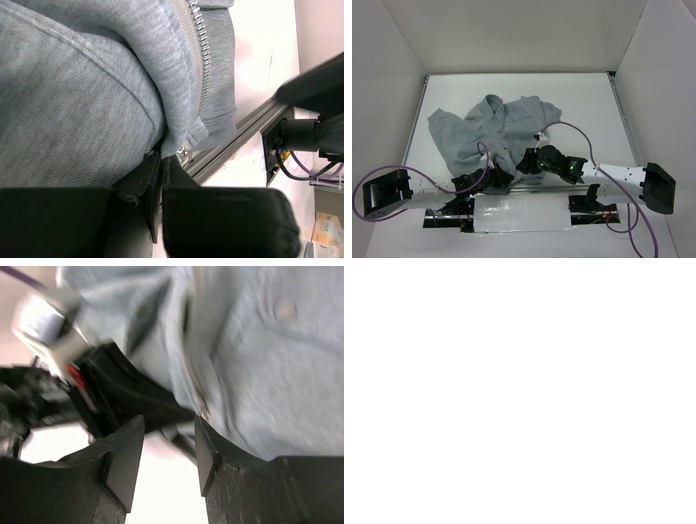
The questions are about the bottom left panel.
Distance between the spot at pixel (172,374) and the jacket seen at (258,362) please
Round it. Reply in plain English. It comes to 8 centimetres.
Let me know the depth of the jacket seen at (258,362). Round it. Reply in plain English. It's roughly 20 centimetres from the lens.
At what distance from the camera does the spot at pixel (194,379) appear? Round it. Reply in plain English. 21 centimetres or so.
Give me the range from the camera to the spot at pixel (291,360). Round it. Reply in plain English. About 18 centimetres from the camera.
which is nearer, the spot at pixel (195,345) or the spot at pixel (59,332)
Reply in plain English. I'd say the spot at pixel (59,332).
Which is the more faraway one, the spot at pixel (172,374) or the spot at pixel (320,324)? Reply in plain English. The spot at pixel (172,374), I'd say.
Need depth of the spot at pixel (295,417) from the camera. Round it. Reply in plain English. It's roughly 19 centimetres from the lens.
